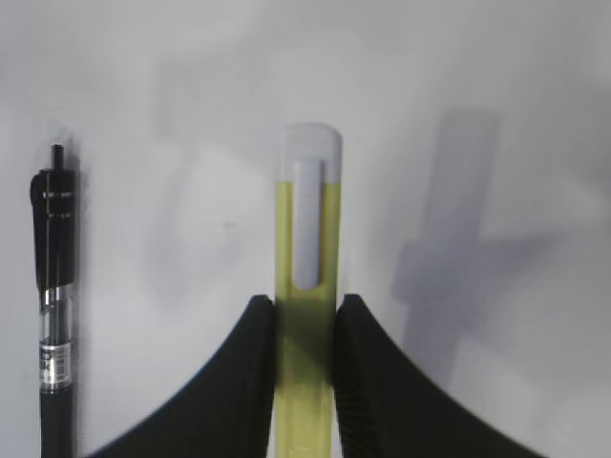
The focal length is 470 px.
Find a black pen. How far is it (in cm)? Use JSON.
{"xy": [52, 188], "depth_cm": 16.8}
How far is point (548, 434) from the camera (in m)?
0.160
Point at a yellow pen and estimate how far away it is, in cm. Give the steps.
Location: (308, 183)
Endpoints: (276, 289), (335, 291)
Size in pixels = √((335 - 276)² + (291 - 289)²) = 59 px
True size ≈ 1.4 cm
Depth = focal length × true size / size in pixels = 470 × 1.4 / 59 = 11.2 cm
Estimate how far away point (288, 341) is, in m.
0.107
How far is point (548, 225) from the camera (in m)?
0.149
